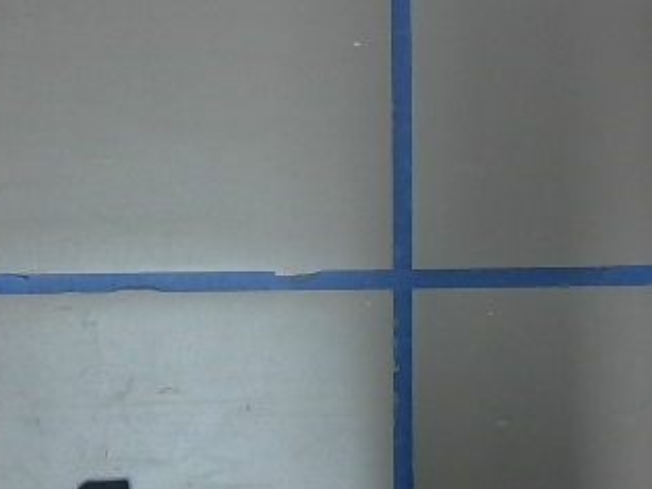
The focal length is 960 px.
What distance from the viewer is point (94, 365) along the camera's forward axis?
490mm

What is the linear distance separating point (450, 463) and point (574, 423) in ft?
0.217

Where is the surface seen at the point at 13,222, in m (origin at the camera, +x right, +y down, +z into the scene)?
(-0.159, -0.011, 0.491)

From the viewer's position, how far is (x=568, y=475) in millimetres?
483

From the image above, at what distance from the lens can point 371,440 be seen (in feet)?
1.594

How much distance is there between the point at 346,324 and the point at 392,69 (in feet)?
0.431

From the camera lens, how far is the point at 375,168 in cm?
48.6

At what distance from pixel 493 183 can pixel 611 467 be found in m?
0.156

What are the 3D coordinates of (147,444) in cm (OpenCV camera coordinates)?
(-9.1, 10.2, 48.9)

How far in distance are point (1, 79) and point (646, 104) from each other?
1.074ft

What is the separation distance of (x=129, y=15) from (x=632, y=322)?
0.299m

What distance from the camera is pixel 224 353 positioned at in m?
0.488

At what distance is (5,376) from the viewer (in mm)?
491

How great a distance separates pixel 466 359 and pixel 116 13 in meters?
0.249

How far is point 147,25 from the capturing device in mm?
489

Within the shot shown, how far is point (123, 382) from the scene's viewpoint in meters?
0.490

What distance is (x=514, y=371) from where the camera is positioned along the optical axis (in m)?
0.484

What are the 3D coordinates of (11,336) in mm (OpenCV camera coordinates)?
(-160, 47, 491)
